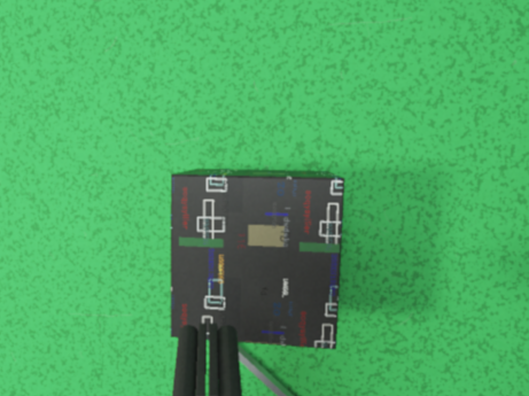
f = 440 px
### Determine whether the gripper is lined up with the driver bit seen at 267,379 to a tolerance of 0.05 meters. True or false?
False.

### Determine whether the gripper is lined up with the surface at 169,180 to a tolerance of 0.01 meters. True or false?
False.

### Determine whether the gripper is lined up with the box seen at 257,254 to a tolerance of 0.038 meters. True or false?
True.

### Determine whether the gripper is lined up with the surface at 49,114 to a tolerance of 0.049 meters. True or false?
False.

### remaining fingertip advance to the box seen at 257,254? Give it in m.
0.067 meters.

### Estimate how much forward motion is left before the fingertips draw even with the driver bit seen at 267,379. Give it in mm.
99 millimeters.

